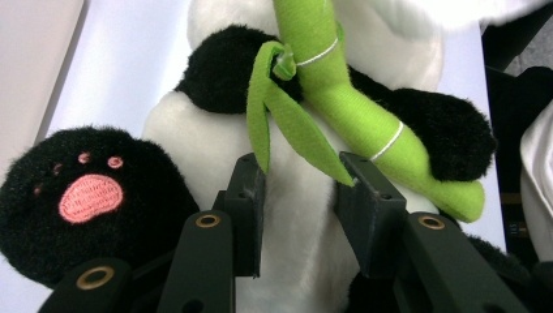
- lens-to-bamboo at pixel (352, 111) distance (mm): 87
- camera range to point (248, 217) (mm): 73
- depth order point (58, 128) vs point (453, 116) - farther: point (58, 128)
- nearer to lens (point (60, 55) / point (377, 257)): point (377, 257)
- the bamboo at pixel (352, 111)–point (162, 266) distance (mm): 66
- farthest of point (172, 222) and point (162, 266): point (172, 222)
